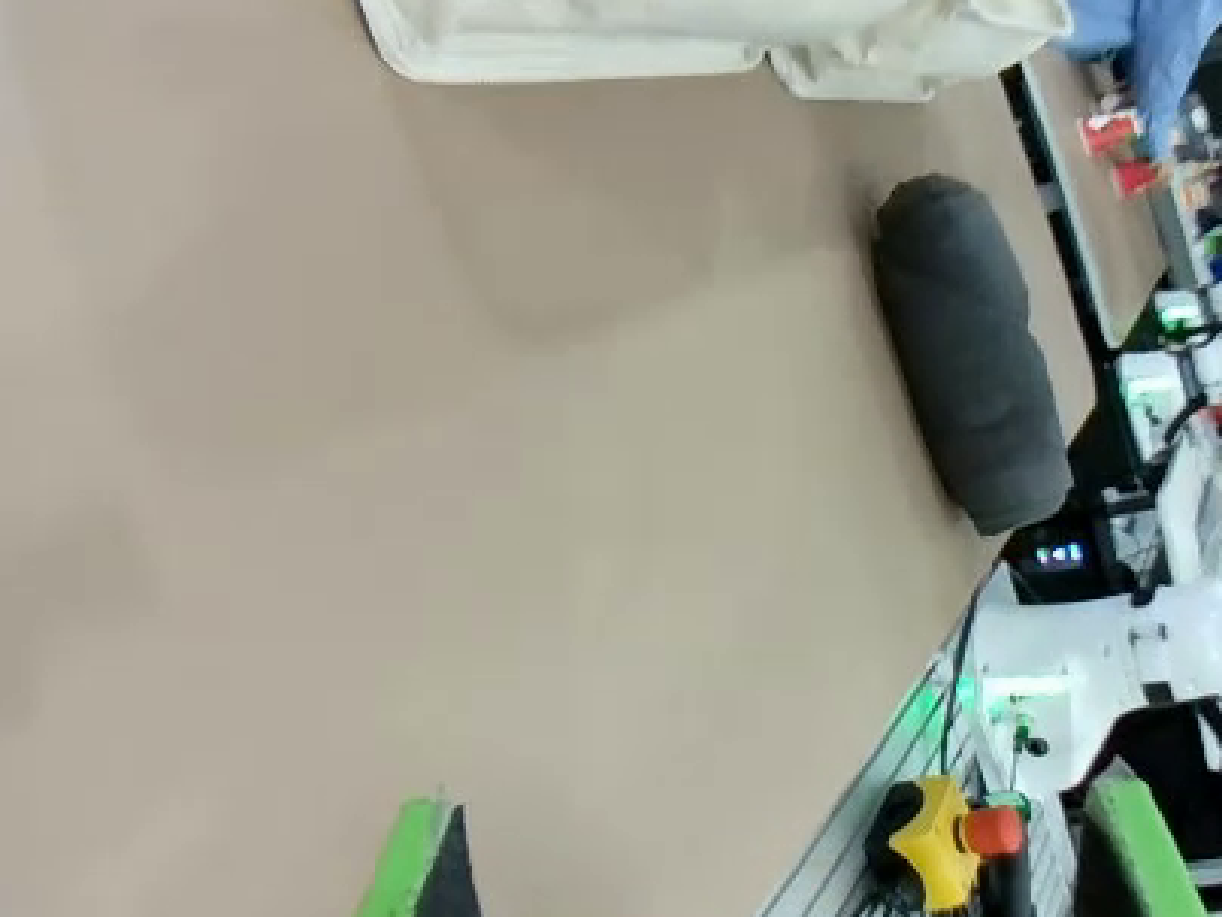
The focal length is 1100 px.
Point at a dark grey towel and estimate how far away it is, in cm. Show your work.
Location: (975, 349)
Opposite edges: (916, 180), (1024, 524)
Span in pixels = sqrt((1024 - 916)**2 + (524 - 180)**2) = 361 px
Physical span ~ 21.0 cm
Depth = focal length * physical span / span in pixels = 1100 * 21.0 / 361 = 64.0 cm
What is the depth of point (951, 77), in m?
0.725
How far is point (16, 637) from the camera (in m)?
0.187
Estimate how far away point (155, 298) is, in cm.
23.1
